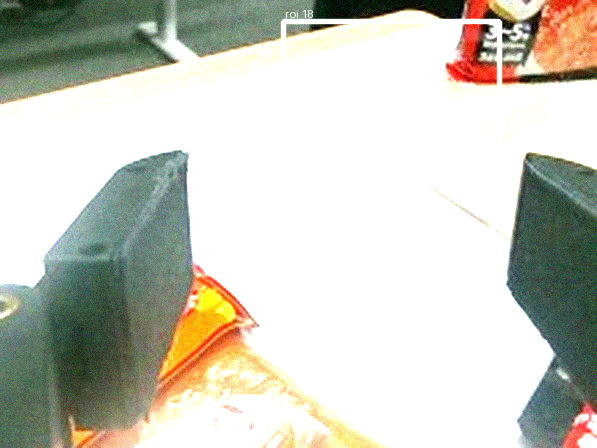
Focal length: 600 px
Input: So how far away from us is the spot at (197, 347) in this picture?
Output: about 26.2cm
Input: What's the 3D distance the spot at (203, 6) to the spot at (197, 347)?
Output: about 211.2cm
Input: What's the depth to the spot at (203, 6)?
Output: about 217.5cm
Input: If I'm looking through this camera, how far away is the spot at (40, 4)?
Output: about 201.1cm
